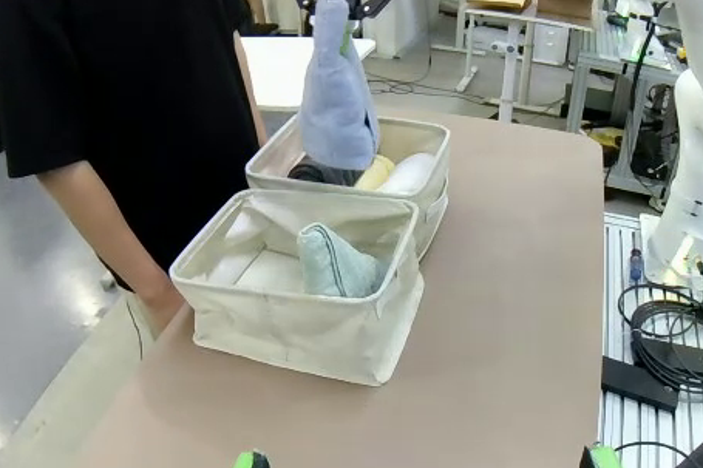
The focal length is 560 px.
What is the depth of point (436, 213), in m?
0.871
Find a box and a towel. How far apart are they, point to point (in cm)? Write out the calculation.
Box: at (315, 329), depth: about 63.6 cm
Towel: at (340, 128), depth: about 56.2 cm
Gap in the image plane: about 21.5 cm
Depth gap = 63.6 - 56.2 = 7.4 cm
Total distance = sqrt(gap in the image plane^2 + depth gap^2) = sqrt(21.5^2 + 7.4^2) = 22.7 cm
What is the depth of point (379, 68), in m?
4.087
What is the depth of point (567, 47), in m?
3.830
